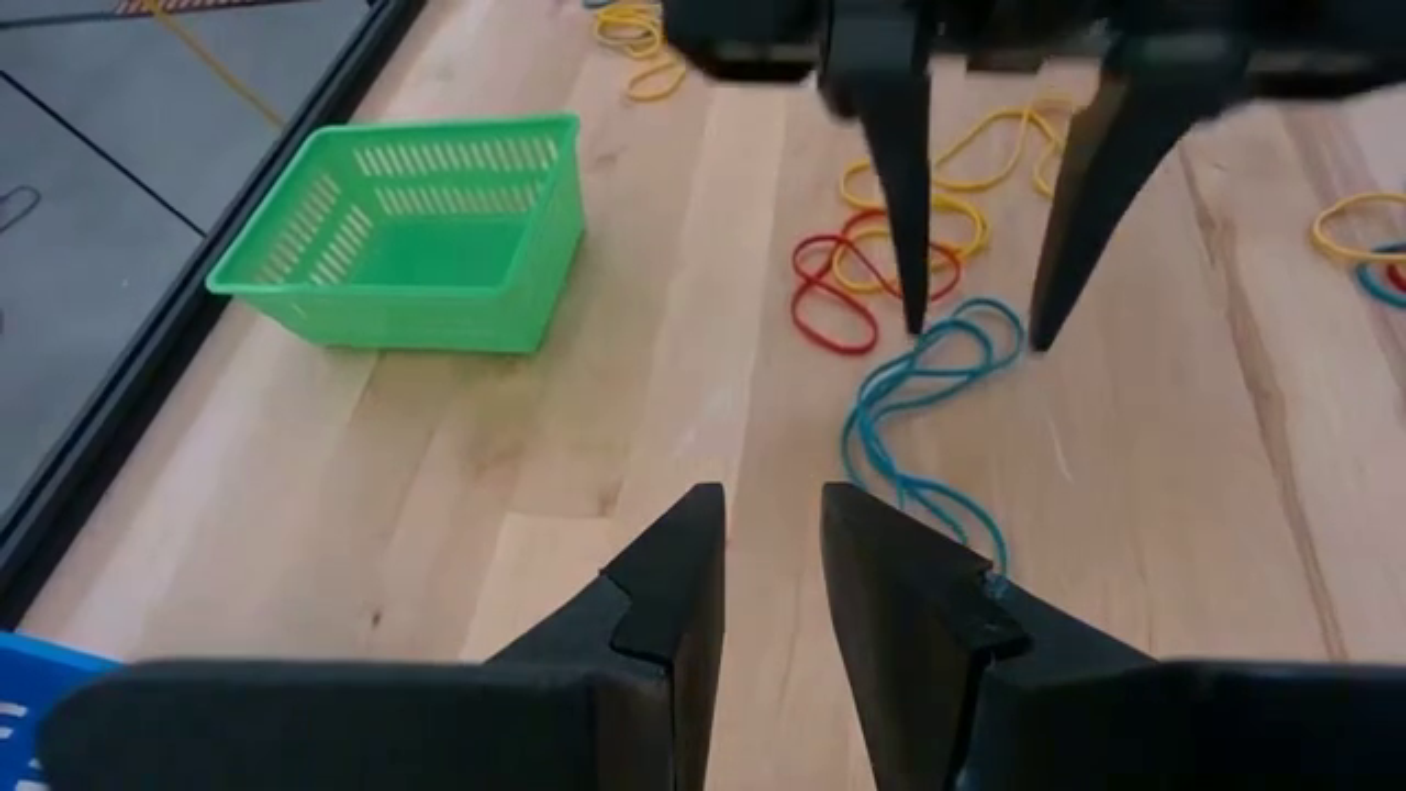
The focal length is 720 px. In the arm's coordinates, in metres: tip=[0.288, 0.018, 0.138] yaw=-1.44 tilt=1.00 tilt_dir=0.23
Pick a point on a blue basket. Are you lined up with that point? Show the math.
Blue basket: at (47, 669)
Spot straight below the gripper: (815, 733)
Gap right in the picture ≈ -0.244 m
Gap up in the picture ≈ 0.017 m
Picture right, in the arm's axes = (cos(yaw), sin(yaw)) = (cos(-1.44), sin(-1.44)) = (0.130, -0.991)
Picture up, in the arm's axes = (-sin(yaw), cos(yaw)) = (0.991, 0.130)
Move = gap right × picture right + gap up × picture up = -0.244 × (0.130, -0.991) + 0.017 × (0.991, 0.130) = (-0.015, 0.244) m
New position = tip + move = (0.288, 0.018) + (-0.015, 0.244) = (0.273, 0.262) m
Length of the move = √((-0.015)² + 0.244²) = 0.244 m
Lined up (within 0.02 m)? 0.244 ≥ 0.02, so no
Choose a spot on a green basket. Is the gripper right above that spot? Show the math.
Green basket: at (403, 249)
Spot straight below the gripper: (815, 733)
Gap right in the picture ≈ -0.201 m
Gap up in the picture ≈ 0.247 m
Picture right, in the arm's axes = (cos(yaw), sin(yaw)) = (cos(-1.44), sin(-1.44)) = (0.130, -0.991)
Picture up, in the arm's axes = (-sin(yaw), cos(yaw)) = (0.991, 0.130)
Move = gap right × picture right + gap up × picture up = -0.201 × (0.130, -0.991) + 0.247 × (0.991, 0.130) = (0.219, 0.231) m
New position = tip + move = (0.288, 0.018) + (0.219, 0.231) = (0.507, 0.249) m
Length of the move = √(0.219² + 0.231²) = 0.318 m
Lined up (within 0.02 m)? 0.318 ≥ 0.02, so no
